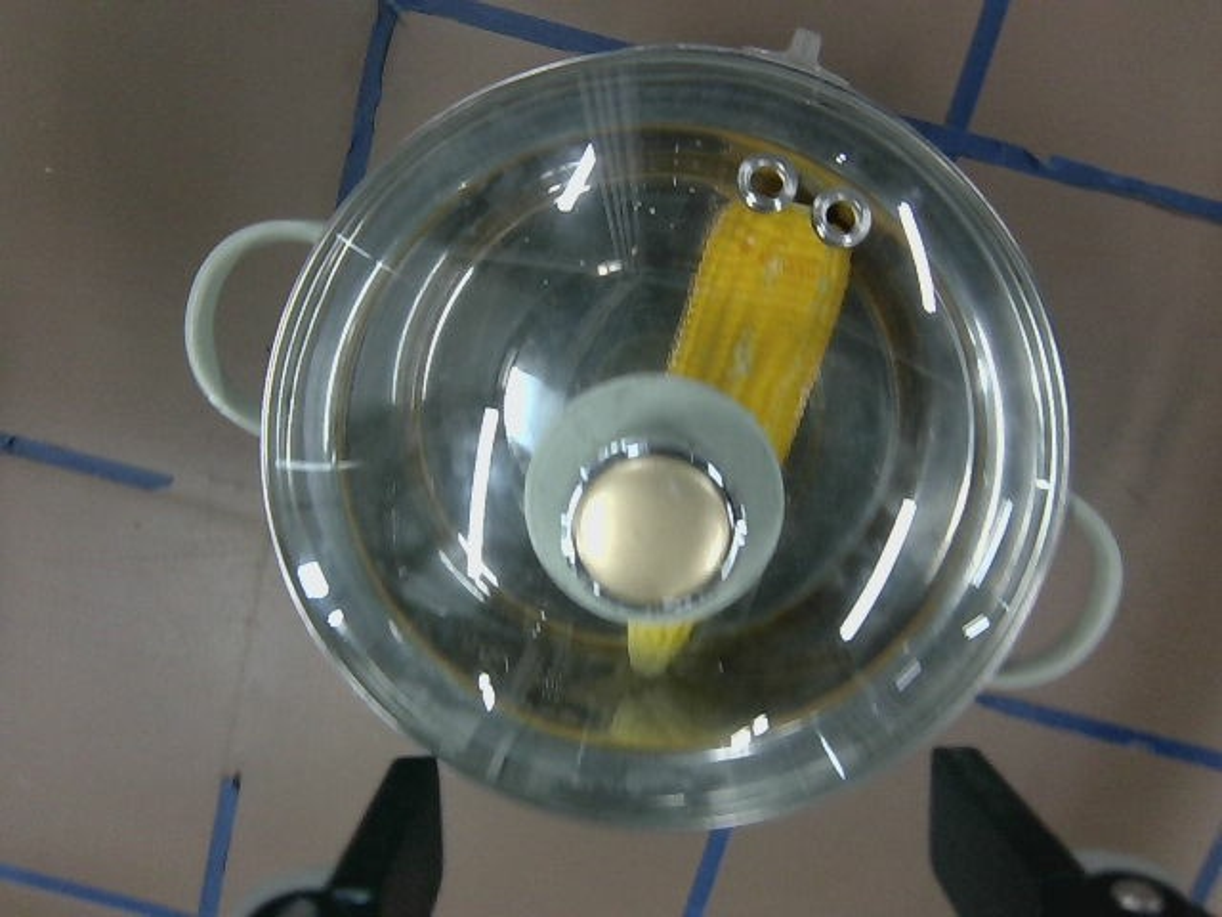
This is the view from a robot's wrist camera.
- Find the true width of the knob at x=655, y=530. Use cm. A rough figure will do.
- 7 centimeters or so.
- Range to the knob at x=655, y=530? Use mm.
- Around 207 millimeters.
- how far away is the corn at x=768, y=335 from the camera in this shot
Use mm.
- Around 301 millimeters.
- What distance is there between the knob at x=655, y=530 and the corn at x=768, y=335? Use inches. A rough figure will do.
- The distance is about 5 inches.
